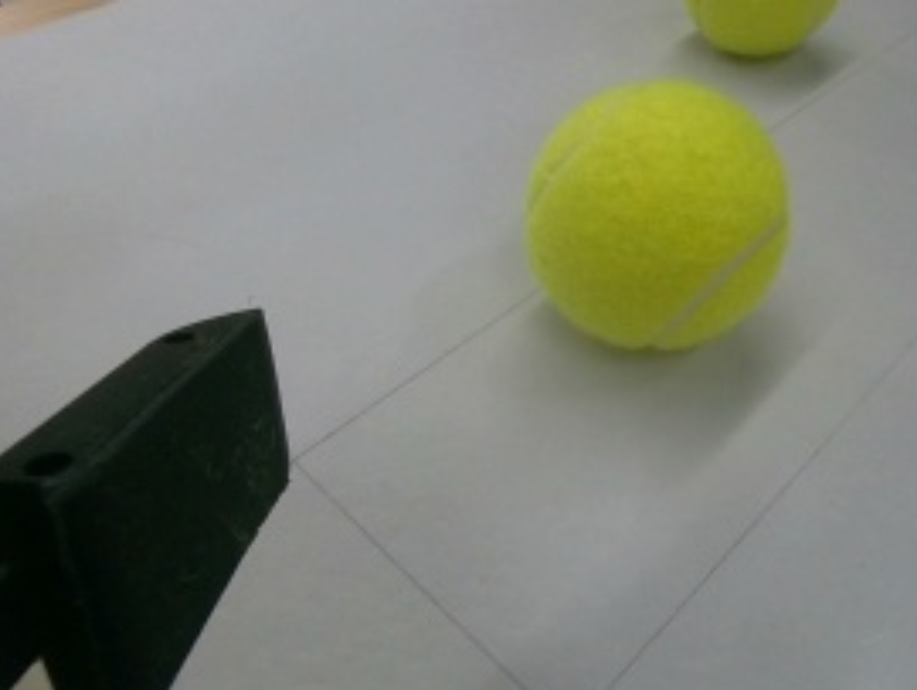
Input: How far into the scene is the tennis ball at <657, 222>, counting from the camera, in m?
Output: It's roughly 0.159 m from the lens.
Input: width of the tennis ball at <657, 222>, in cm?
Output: Best guess: 6.0 cm.
